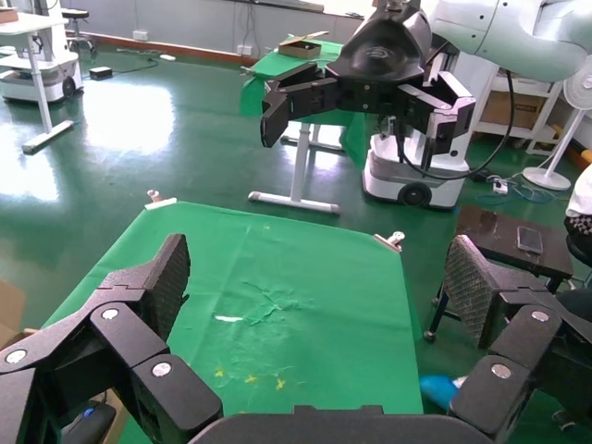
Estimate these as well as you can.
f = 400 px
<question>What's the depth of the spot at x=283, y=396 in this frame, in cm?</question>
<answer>I'd say 57.4 centimeters.</answer>
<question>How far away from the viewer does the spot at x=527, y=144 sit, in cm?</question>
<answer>That's 378.4 centimeters.</answer>
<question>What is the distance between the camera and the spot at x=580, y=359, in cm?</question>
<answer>About 9.8 centimeters.</answer>
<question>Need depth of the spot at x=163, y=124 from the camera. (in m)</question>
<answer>The depth is 3.209 meters.</answer>
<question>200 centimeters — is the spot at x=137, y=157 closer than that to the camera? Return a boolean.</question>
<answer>False</answer>
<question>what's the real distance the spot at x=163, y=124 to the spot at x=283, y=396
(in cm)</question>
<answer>Approximately 301.5 centimeters.</answer>
